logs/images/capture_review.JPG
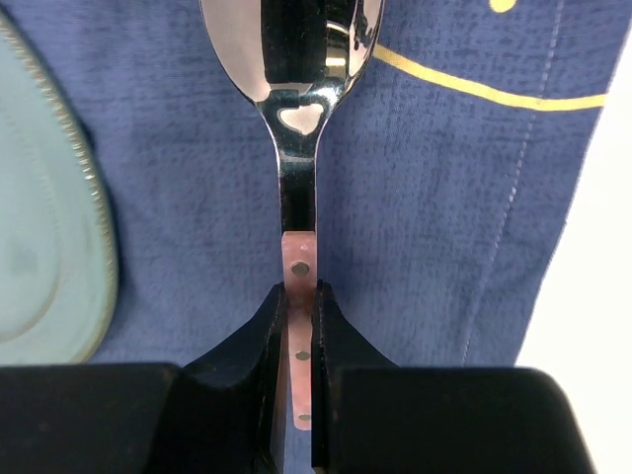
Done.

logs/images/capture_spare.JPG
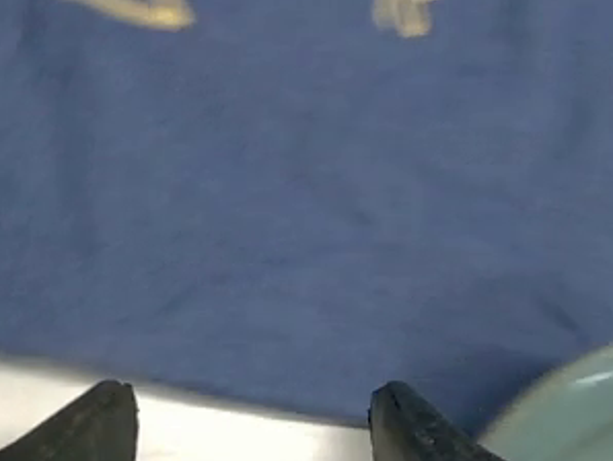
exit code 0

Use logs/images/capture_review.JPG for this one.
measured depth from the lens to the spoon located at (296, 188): 12 centimeters
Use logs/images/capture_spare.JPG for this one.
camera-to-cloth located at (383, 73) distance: 31 centimeters
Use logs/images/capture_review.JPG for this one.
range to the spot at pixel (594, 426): 18 centimeters
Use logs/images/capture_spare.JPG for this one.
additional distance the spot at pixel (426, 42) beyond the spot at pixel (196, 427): 7 centimeters
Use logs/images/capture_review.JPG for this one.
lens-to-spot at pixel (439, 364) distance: 17 centimeters
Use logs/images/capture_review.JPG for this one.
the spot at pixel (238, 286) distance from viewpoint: 16 centimeters
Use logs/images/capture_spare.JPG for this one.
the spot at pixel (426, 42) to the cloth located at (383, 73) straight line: 3 centimeters
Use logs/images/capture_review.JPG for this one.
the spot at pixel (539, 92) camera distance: 11 centimeters
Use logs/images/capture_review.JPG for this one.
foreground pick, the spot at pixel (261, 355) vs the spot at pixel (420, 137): the spot at pixel (261, 355)
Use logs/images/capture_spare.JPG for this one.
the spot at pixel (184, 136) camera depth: 26 centimeters
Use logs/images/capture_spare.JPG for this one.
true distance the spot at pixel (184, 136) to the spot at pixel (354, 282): 8 centimeters
